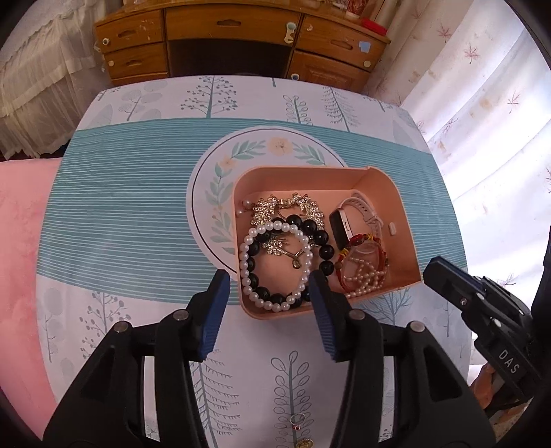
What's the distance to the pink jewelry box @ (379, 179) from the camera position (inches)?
9.0in

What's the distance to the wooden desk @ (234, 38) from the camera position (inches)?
23.7in

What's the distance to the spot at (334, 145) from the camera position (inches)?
11.6in

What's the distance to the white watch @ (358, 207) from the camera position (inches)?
9.9in

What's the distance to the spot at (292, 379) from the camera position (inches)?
6.9in

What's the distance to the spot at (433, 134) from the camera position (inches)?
18.3in

